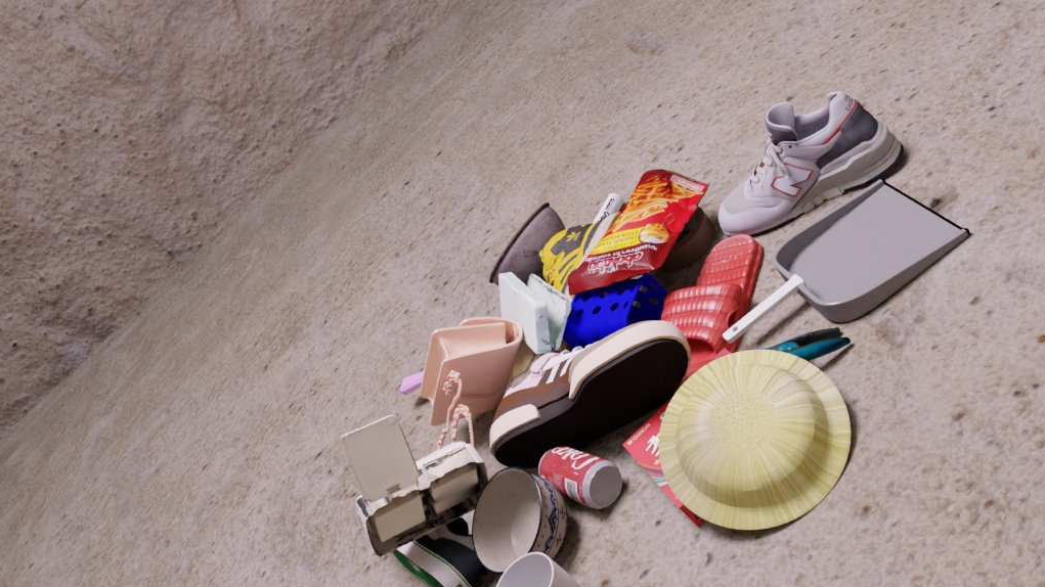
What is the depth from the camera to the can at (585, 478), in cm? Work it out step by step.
Edge pixels: (539, 462), (621, 492)
Actual span parallel to the image plane ≈ 9.7 cm
Span in pixels = √((621 − 539)² + (492 − 462)²) = 87 px
Focal length ≈ 940 px
Distance from the camera = focal length × actual span / span in pixels = 940 × 9.7 / 87 = 104.8 cm
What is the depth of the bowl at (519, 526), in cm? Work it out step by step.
Edge pixels: (501, 469), (501, 573)
Actual span parallel to the image plane ≈ 11.4 cm
Span in pixels = 573 − 469 = 104 px
Distance from the camera = focal length × actual span / span in pixels = 940 × 11.4 / 104 = 103.0 cm
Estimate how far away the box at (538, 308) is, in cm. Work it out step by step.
Edge pixels: (536, 274), (536, 353)
Actual span parallel to the image plane ≈ 10.2 cm
Span in pixels = 353 − 274 = 79 px
Distance from the camera = focal length × actual span / span in pixels = 940 × 10.2 / 79 = 121.4 cm
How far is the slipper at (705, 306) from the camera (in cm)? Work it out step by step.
Edge pixels: (729, 237), (685, 378)
Actual span parallel to the image plane ≈ 17.3 cm
Span in pixels = √((729 − 685)² + (378 − 237)²) = 148 px
Distance from the camera = focal length × actual span / span in pixels = 940 × 17.3 / 148 = 109.9 cm
